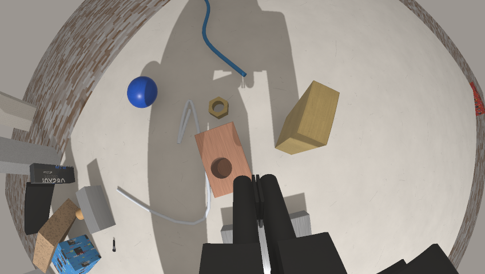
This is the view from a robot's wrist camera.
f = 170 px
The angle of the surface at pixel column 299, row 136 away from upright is 0 degrees.
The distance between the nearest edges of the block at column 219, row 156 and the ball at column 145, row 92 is 10.7cm.
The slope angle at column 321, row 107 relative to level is 0 degrees.
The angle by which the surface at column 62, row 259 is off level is 0 degrees.
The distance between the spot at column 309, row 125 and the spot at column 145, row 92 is 21.2cm.
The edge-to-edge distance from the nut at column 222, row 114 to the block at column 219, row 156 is 2.9cm.
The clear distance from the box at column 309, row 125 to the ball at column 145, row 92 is 18.7cm.
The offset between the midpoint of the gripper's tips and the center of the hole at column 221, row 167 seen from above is 3.3cm.
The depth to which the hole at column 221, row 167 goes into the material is 3.6cm.
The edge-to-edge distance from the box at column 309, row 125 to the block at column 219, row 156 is 4.1cm.
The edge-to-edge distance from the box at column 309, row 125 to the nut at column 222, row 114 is 7.7cm.
